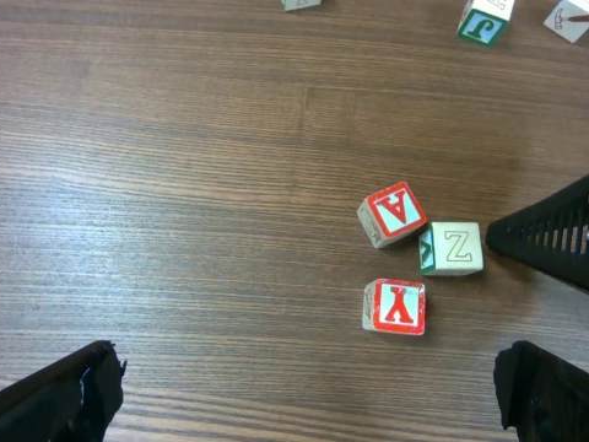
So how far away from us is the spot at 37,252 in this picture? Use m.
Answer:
0.261 meters
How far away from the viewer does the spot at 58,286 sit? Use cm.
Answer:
25.6 centimeters
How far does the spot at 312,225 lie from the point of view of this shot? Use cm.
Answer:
26.9 centimeters
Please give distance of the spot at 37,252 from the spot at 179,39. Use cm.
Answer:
18.2 centimeters
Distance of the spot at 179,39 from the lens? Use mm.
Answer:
308 millimeters
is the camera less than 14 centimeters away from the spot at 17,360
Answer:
nope
